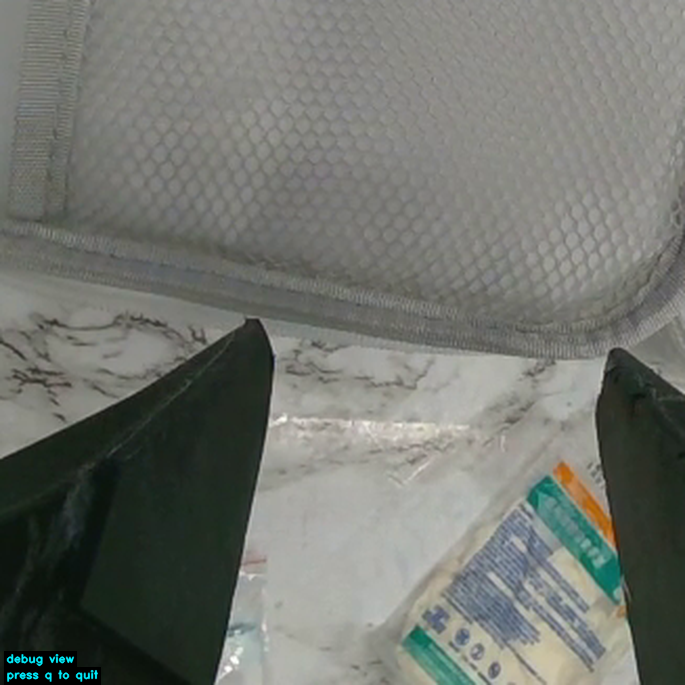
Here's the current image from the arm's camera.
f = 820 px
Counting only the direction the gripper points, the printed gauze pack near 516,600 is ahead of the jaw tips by 2 cm.
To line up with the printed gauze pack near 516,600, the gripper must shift right.
